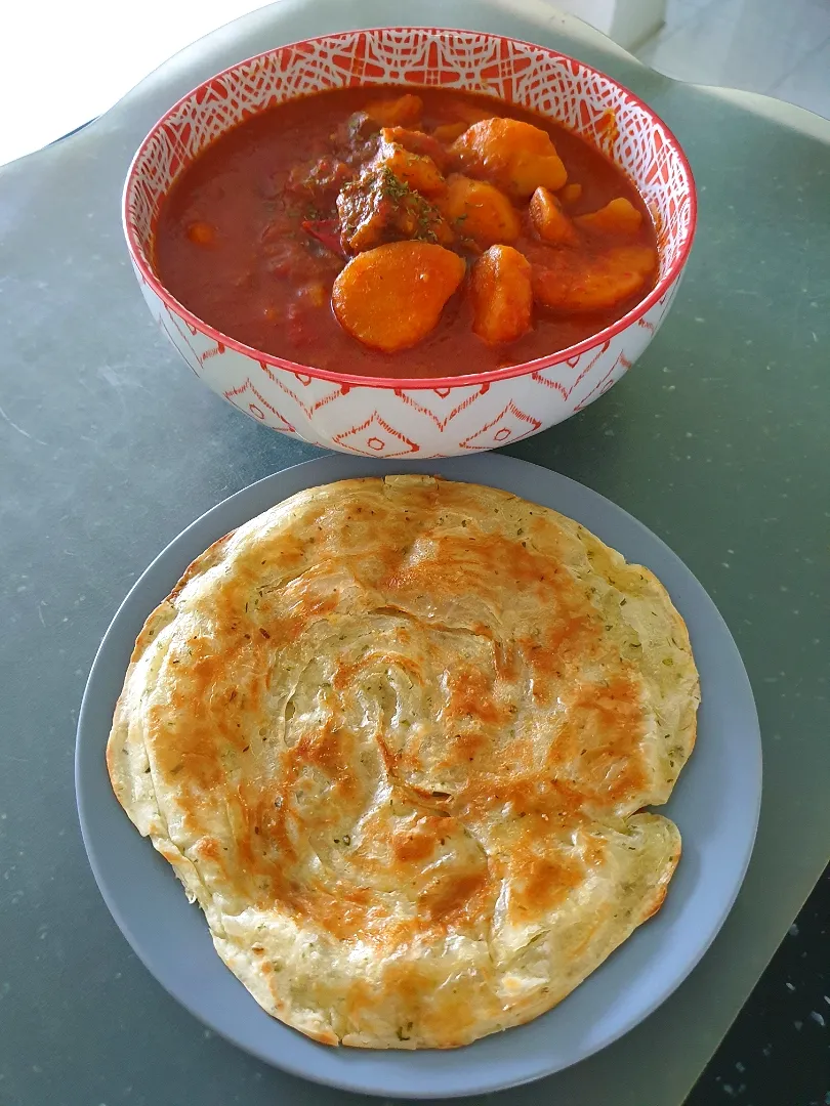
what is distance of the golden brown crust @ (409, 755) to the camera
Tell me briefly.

The estimated depth of the golden brown crust @ (409, 755) from the camera is 399 mm.

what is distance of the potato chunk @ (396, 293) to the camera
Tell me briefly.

The estimated depth of the potato chunk @ (396, 293) from the camera is 420 mm.

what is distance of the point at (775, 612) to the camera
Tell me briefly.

The estimated depth of the point at (775, 612) from the camera is 439 mm.

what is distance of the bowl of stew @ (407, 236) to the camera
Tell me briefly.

The estimated depth of the bowl of stew @ (407, 236) from the camera is 430 mm.

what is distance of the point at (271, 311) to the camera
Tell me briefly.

The estimated depth of the point at (271, 311) from the camera is 431 mm.

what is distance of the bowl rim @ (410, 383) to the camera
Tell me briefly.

The estimated depth of the bowl rim @ (410, 383) from the camera is 388 mm.

